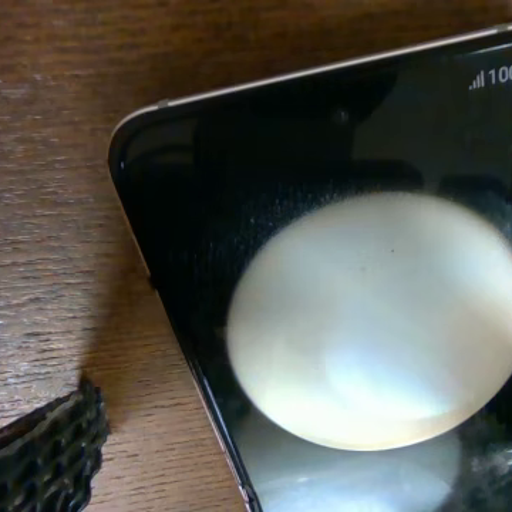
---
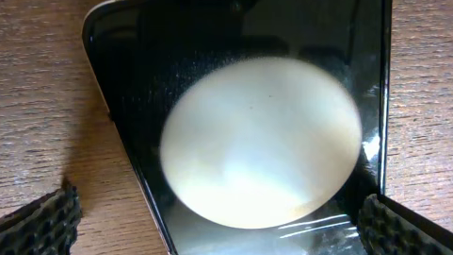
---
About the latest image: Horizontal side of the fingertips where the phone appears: right
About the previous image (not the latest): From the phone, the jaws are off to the left as seen in the photo.
